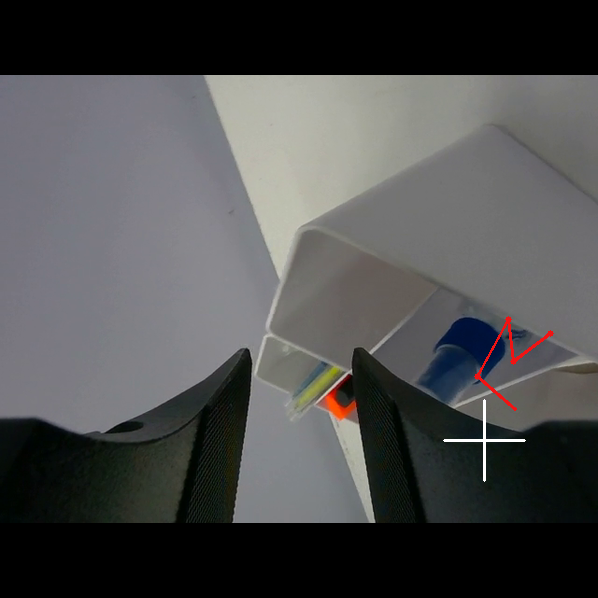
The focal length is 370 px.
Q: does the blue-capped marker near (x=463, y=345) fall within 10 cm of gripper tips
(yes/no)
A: Yes
